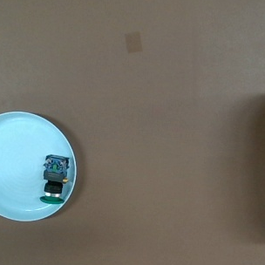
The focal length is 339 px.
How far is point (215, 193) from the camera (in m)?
0.577
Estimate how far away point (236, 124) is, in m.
0.553
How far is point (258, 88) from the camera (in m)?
0.540
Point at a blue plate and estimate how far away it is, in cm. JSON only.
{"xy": [3, 154], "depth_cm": 57.2}
